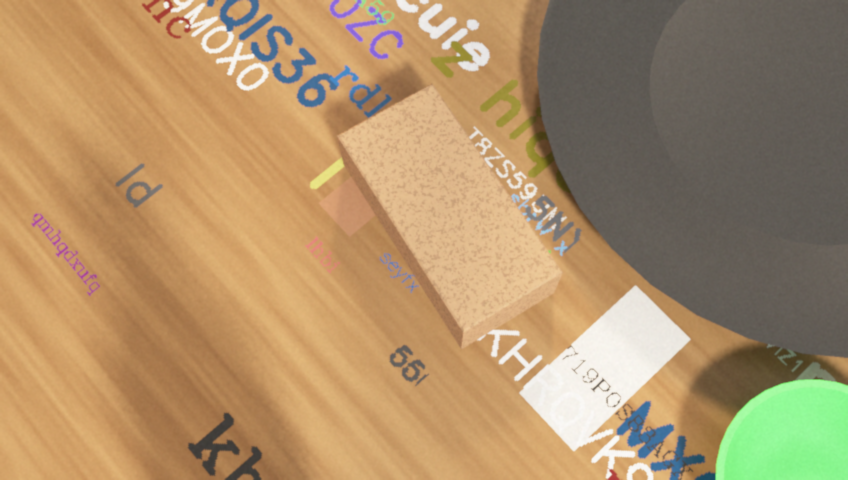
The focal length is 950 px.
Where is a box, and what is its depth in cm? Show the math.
Pixel: (448, 215)
Endpoints: (384, 110), (515, 316)
Size in pixels = √((515 - 384)² + (316 - 110)²) = 244 px
Actual size ≈ 10.5 cm
Depth = focal length × actual size / size in pixels = 950 × 10.5 / 244 = 40.9 cm
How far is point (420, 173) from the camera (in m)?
0.405
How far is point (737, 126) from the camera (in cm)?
44.2
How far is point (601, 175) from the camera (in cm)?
42.2
